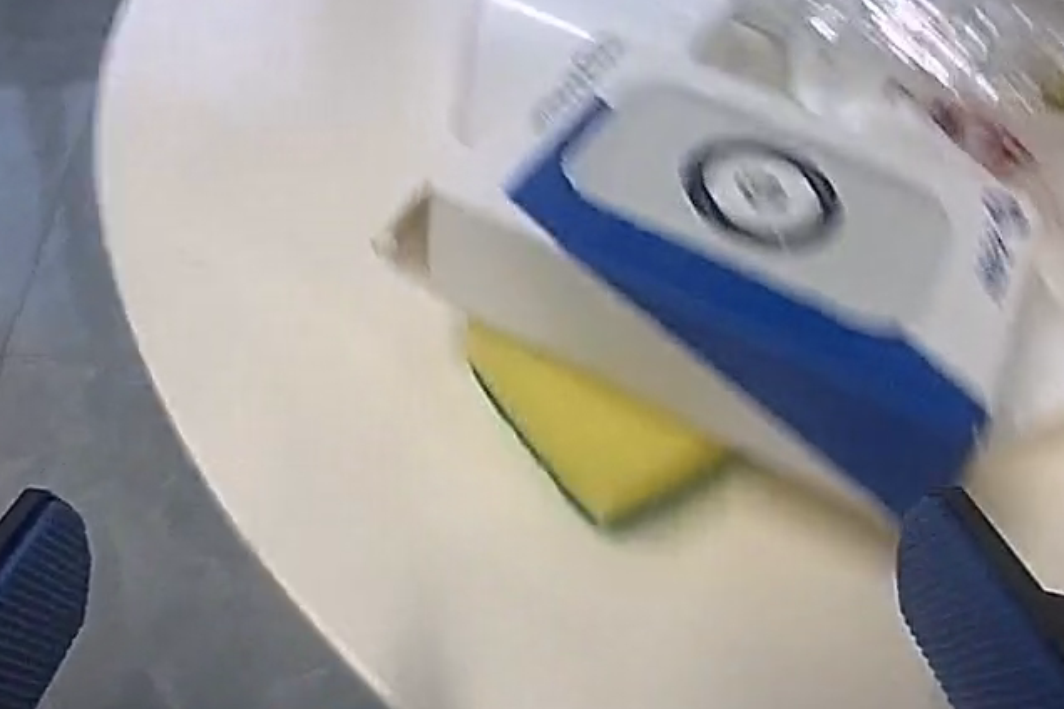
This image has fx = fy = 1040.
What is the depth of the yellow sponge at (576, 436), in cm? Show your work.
Physical size: about 2.4 cm
Edge pixels: (554, 481), (604, 381)
Apparent size = sqrt((604 - 554)^2 + (481 - 381)^2) = 112 px
Distance = focal length * physical size / apparent size = 1040 * 2.4 / 112 = 22.3 cm
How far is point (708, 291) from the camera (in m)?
0.192
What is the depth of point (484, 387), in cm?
23.4
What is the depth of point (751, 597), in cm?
21.0
